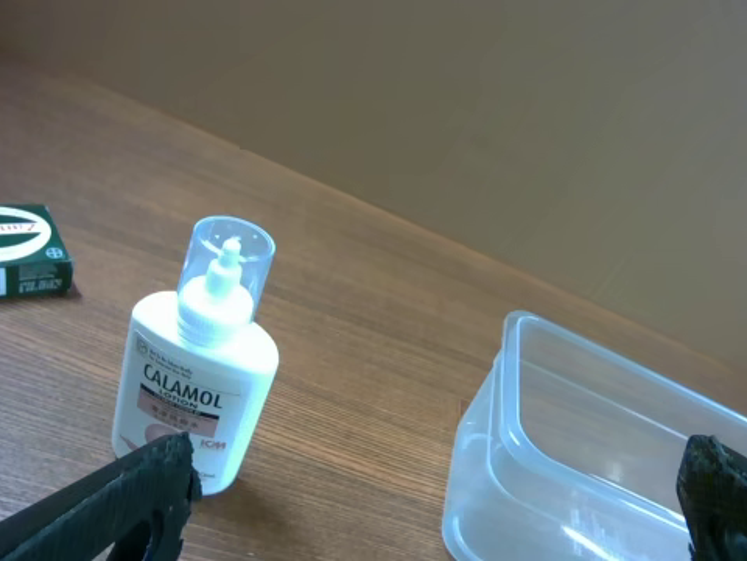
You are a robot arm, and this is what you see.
Sideways move to line up with the small white Calamol bottle at pixel x=201, y=357, please. No need to be exact.
Left by 4 inches.

how far is the hand from the small green box at pixel x=5, y=256 at the finger tips
No need to be exact.
~12 inches.

Find the left/right offset of the container at pixel x=579, y=423 relative to the tips of the gripper. No need to be exact.
Right by 4 inches.

In the approach direction, what's the distance between the fingertips and the small white Calamol bottle at pixel x=201, y=357? No need to be exact.
~4 inches.

What forward advance puts the fingertips level with the container at pixel x=579, y=423? No need to be exact.
~8 inches.

